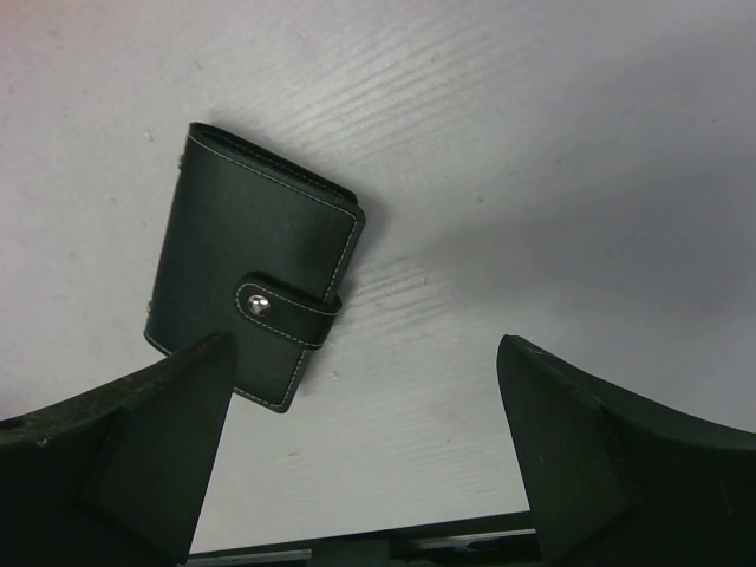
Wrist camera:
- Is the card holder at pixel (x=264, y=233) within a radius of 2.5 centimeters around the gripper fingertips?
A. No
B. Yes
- A
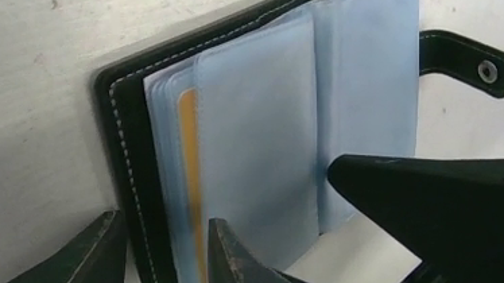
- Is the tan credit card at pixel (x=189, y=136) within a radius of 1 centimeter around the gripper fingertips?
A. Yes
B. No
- B
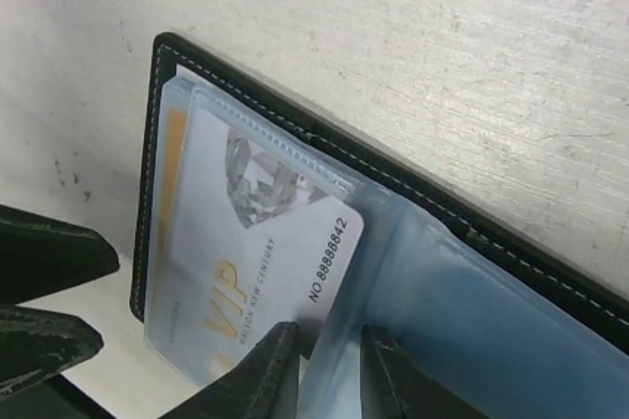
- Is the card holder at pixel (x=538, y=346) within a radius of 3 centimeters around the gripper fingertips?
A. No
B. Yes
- A
